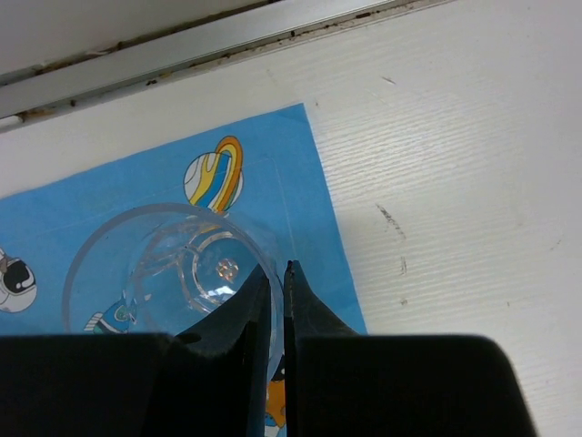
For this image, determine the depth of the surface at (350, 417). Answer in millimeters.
The surface at (350, 417) lies at roughly 29 mm from the camera.
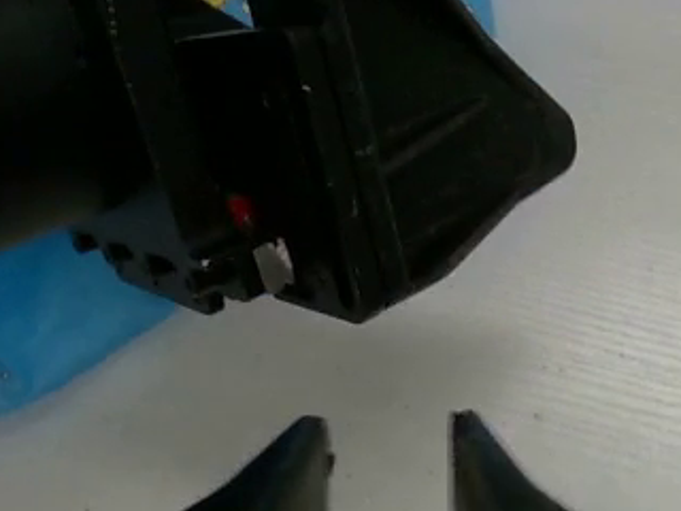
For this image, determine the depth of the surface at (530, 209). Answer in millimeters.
The surface at (530, 209) lies at roughly 307 mm from the camera.
